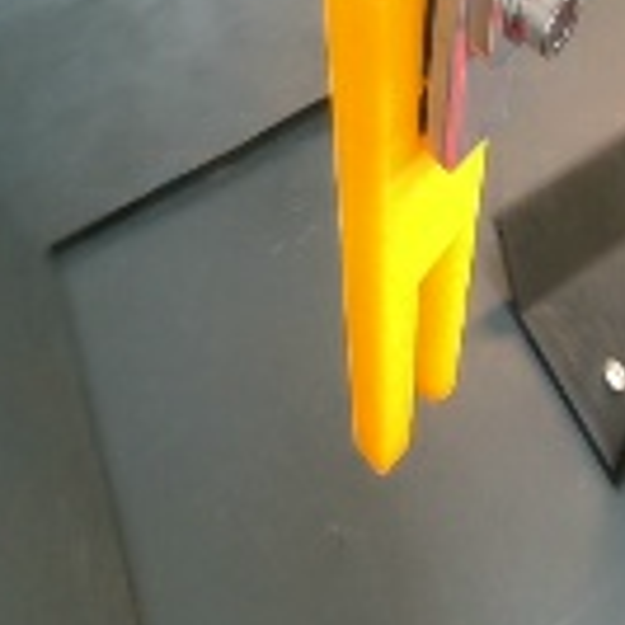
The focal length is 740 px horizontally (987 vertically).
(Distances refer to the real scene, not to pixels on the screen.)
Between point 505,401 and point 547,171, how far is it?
around 113 mm
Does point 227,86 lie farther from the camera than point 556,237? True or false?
true
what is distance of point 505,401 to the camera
around 352 mm
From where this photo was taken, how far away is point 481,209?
around 399 mm
